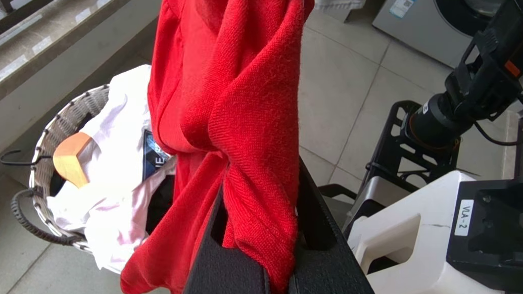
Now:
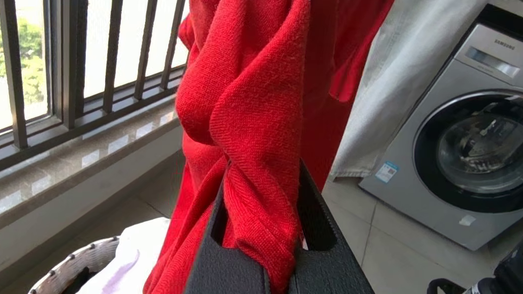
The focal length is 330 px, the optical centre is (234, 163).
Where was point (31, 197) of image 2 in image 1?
[31, 58]
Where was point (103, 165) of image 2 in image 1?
[93, 23]
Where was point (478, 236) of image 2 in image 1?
hidden
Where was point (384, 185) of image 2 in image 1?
[399, 20]
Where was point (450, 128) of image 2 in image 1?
out of view
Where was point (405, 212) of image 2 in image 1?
[420, 49]
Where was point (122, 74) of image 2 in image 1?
out of view
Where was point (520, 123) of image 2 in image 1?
out of view
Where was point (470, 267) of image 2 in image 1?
hidden
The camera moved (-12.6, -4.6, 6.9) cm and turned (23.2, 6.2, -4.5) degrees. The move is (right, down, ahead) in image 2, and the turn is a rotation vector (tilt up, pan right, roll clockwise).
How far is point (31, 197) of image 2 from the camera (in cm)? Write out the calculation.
Match in image 1: (31, 58)
Lens distortion: small
Corrected for the turn = (31, 58) rotated by (-23.2, -6.2, 4.5) degrees = (-5, 175)
Parallax in x = -5 − 31 = -36 px
Pixels from centre = -5 − 234 = -239 px
Depth = (focal length × move right − pixels from centre × move ahead) ÷ parallax = (330 × (-12.6) − (-239) × 6.9) ÷ (-36) = (-4158 − (-1649.1)) ÷ (-36) = -2508.9 ÷ (-36) = 69.7 cm
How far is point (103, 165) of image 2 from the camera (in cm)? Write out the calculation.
Match in image 1: (93, 23)
Lens distortion: small
Corrected for the turn = (93, 23) rotated by (-23.2, -6.2, 4.5) degrees = (69, 150)
Parallax in x = 69 − 103 = -34 px
Pixels from centre = 69 − 234 = -165 px
Depth = (focal length × move right − pixels from centre × move ahead) ÷ parallax = (330 × (-12.6) − (-165) × 6.9) ÷ (-34) = (-4158 − (-1138.5)) ÷ (-34) = -3019.5 ÷ (-34) = 88.8 cm
